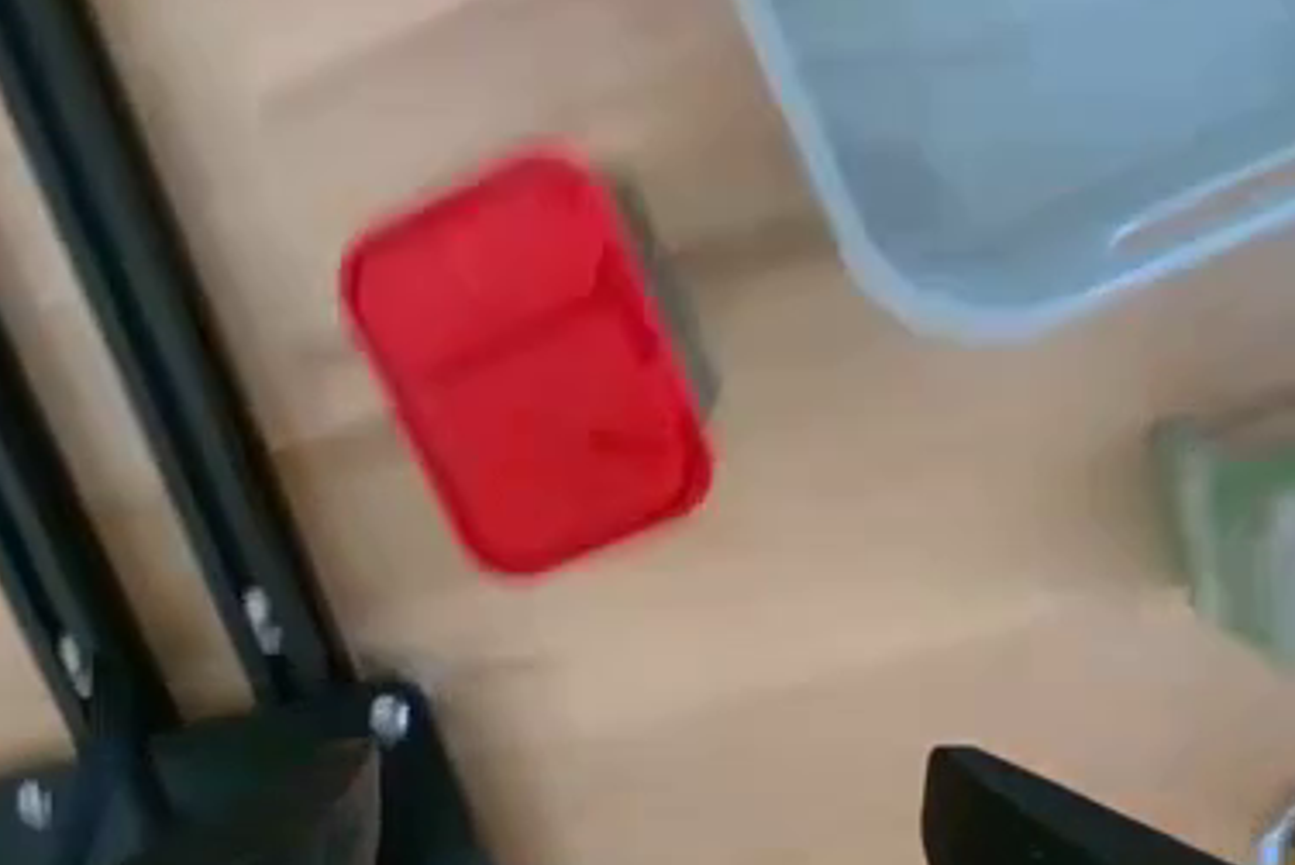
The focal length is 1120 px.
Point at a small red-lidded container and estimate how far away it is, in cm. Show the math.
Pixel: (528, 363)
Endpoints: (453, 186), (630, 540)
Apparent size = sqrt((630 - 453)^2 + (540 - 186)^2) = 396 px
Physical size ≈ 6.6 cm
Distance = focal length * physical size / apparent size = 1120 * 6.6 / 396 = 18.7 cm
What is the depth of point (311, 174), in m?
0.259
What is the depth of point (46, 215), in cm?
27.2
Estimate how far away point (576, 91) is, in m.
0.245
